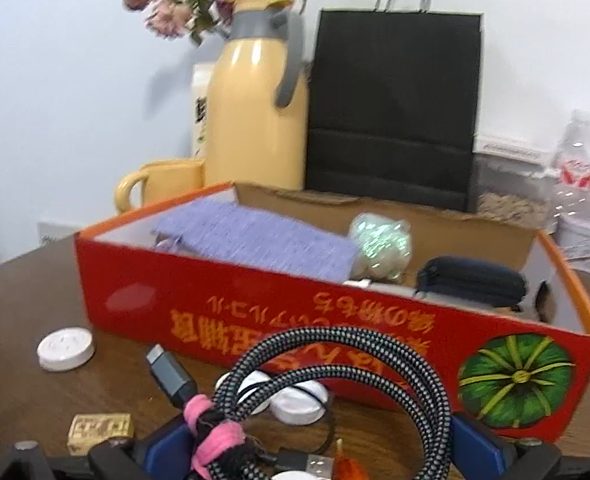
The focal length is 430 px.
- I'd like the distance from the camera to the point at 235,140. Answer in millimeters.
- 543 mm.
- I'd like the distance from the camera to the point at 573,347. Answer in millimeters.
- 166 mm.
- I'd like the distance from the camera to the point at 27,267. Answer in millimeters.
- 418 mm.
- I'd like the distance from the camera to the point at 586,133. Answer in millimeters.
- 543 mm.
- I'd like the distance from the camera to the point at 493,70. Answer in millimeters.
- 606 mm.
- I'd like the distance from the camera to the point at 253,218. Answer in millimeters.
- 345 mm.
